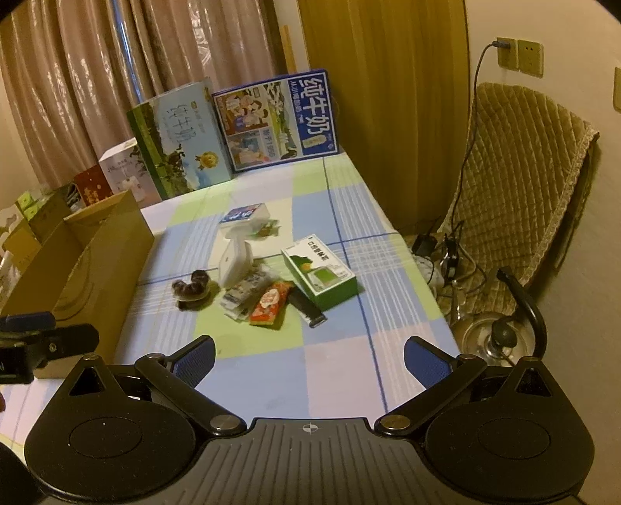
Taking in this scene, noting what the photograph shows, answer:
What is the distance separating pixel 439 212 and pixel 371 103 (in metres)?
0.499

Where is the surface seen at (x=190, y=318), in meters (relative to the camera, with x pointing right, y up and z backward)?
(-0.169, -0.070, -0.389)

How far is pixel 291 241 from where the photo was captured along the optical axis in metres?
0.477

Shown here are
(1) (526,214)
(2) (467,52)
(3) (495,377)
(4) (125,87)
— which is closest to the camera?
(3) (495,377)

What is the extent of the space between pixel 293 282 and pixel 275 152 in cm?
44.4

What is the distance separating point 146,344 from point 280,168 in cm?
51.9

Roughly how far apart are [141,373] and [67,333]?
130 mm

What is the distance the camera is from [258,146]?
0.687 m

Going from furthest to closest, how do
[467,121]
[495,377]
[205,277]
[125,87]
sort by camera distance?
[125,87] > [467,121] > [205,277] > [495,377]

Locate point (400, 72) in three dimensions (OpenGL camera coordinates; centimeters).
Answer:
(25.9, 55.7, -65.7)

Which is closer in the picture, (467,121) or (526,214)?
(526,214)

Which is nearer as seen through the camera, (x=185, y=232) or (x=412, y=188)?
(x=185, y=232)

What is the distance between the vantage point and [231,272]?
1.279 ft

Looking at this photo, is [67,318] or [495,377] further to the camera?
[67,318]

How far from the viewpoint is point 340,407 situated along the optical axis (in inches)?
10.39

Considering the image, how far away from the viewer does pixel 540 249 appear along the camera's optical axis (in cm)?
51.2

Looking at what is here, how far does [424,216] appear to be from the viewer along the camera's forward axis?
1.004 m

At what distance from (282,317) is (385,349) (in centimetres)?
13.6

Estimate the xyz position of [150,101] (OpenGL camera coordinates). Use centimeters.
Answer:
(-36.8, 39.0, -52.1)

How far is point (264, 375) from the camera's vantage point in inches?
12.06

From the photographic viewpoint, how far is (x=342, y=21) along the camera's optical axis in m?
0.548

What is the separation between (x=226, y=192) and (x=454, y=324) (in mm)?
580

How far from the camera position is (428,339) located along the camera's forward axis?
0.986 feet
